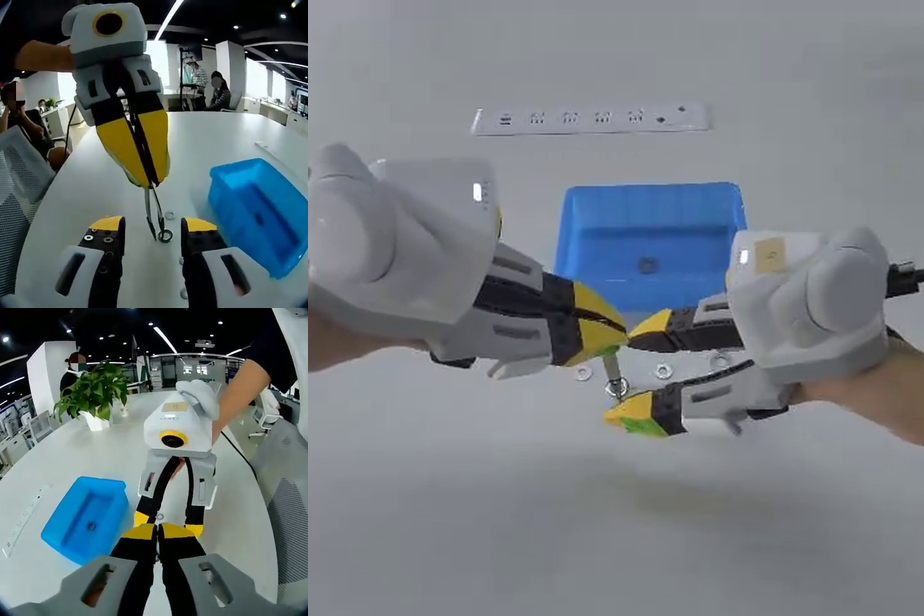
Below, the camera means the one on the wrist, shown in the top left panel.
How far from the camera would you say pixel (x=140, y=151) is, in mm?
around 86 millimetres
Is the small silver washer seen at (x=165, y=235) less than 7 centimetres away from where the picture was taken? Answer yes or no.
no
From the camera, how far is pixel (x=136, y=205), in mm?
around 187 millimetres
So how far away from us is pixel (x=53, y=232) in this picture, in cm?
around 13.0 centimetres
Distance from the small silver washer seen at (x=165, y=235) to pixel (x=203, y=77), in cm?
around 250.4 centimetres
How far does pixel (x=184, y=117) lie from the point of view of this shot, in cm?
around 60.9 centimetres
